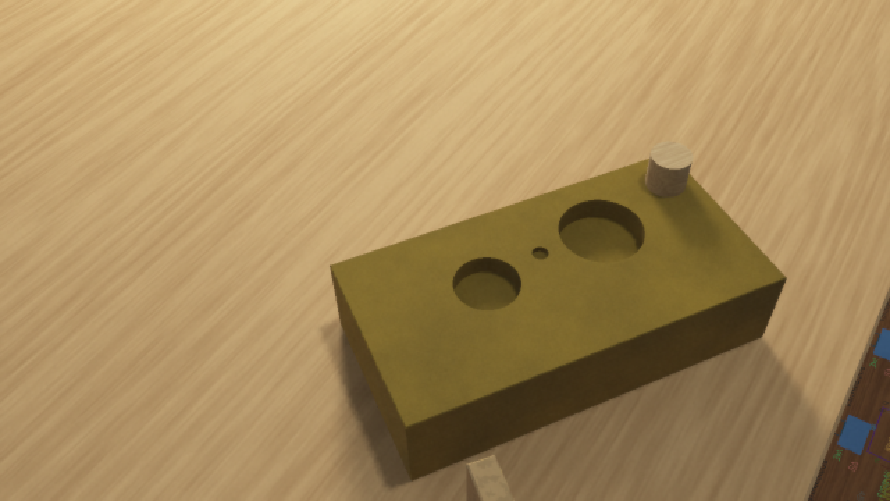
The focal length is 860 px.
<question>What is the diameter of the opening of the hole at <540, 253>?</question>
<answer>0.01 m</answer>
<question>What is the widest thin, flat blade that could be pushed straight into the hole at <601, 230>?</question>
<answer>0.05 m</answer>
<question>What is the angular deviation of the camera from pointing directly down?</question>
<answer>42 deg</answer>
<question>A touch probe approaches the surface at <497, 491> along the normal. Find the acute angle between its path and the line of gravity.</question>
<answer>0 deg</answer>
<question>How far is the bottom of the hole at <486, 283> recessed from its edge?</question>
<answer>0.01 m</answer>
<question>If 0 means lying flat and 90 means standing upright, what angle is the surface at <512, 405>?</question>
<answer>90 deg</answer>
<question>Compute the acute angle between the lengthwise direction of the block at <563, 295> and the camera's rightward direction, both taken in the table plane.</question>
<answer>24 deg</answer>
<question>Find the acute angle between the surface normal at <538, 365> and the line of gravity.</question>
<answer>1 deg</answer>
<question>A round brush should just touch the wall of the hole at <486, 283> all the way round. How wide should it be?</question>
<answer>0.04 m</answer>
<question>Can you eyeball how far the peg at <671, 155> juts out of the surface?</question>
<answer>0.02 m</answer>
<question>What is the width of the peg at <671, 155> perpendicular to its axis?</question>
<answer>0.02 m</answer>
